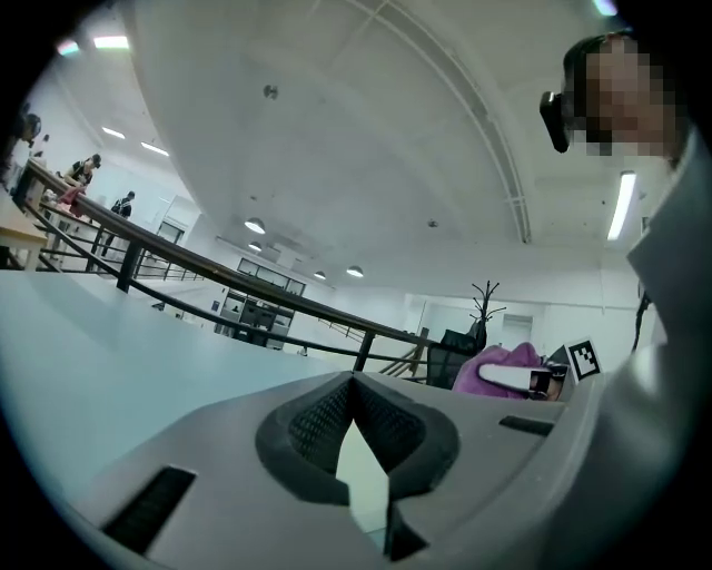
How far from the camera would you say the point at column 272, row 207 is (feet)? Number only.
14

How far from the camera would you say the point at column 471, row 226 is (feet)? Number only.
11

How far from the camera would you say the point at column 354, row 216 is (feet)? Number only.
14

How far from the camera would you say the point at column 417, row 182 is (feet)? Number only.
9

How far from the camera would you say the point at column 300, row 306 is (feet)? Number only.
3

